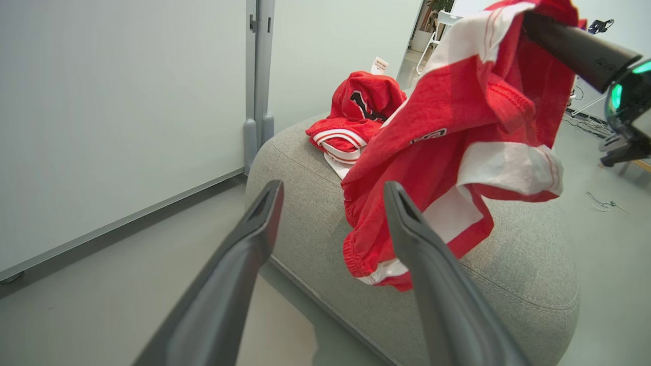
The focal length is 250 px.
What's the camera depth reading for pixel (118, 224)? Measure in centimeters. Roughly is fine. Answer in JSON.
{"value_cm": 57}
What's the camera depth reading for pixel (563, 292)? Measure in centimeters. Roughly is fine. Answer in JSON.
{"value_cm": 28}
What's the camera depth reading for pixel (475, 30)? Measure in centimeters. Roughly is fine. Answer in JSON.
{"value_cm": 14}
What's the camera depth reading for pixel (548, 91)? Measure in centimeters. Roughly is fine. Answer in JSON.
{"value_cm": 17}
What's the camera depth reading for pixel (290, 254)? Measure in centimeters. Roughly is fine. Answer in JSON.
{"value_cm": 46}
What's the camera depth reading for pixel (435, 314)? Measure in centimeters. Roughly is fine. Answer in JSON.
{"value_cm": 6}
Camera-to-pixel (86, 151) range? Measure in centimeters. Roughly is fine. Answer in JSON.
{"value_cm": 45}
